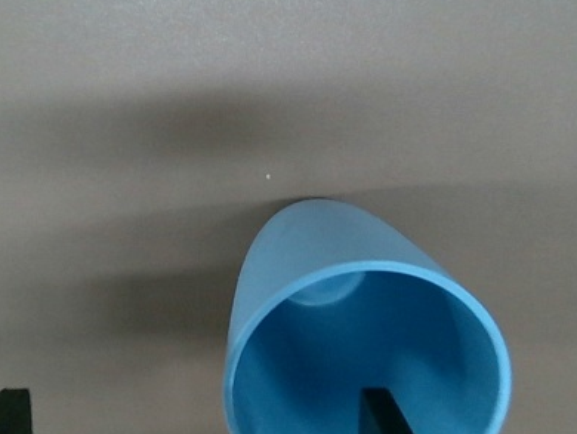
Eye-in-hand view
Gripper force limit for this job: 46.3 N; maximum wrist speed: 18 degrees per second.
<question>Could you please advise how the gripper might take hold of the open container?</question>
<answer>Gently pinch its wall at the rim.</answer>
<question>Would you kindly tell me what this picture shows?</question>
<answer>A blue cup with its open end towards the camera is seen against a plain greyish-brown surface, with dark gripper fingers at the bottom edge.</answer>
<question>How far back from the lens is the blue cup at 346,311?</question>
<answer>263 millimetres</answer>
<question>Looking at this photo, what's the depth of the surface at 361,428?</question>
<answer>150 millimetres</answer>
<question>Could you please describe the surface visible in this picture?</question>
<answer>It is a plain, smooth, greyish-brown surface with some soft shadows across it.</answer>
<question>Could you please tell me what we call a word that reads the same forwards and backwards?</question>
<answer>A palindrome</answer>
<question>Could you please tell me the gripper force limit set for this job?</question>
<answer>46.3 N</answer>
